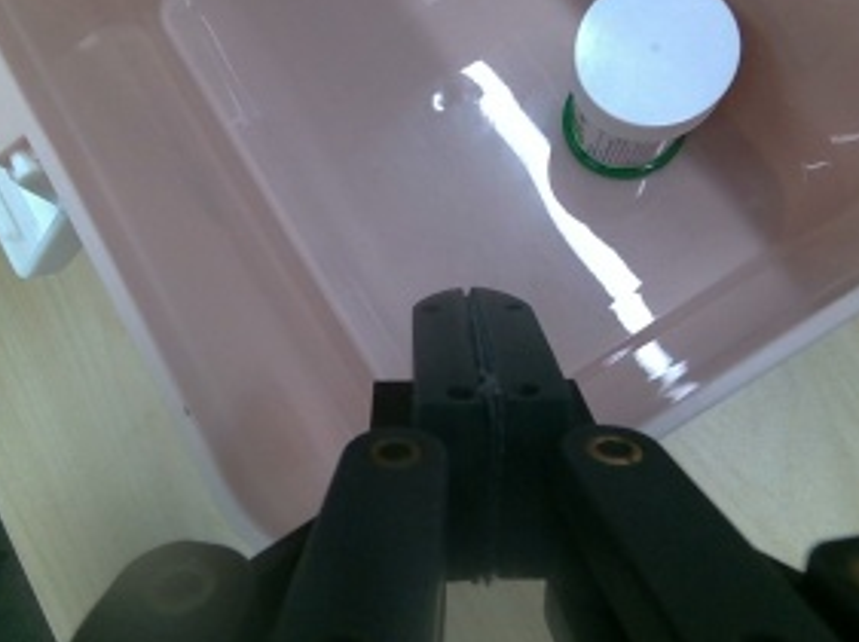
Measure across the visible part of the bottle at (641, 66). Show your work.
Real size ≈ 4.0 cm
Edges: (587, 12), (699, 125)
Size in pixels = sqrt((699 - 587)^2 + (125 - 12)^2) = 159 px
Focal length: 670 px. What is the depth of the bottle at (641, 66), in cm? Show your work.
Distance = focal length * real size / size in pixels = 670 * 4.0 / 159 = 16.9 cm
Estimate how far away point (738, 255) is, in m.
0.210
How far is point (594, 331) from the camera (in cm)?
21.6
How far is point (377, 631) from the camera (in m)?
0.050
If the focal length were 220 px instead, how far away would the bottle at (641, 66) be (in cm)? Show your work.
Distance = focal length * real size / size in pixels = 220 * 4.0 / 159 = 5.5 cm
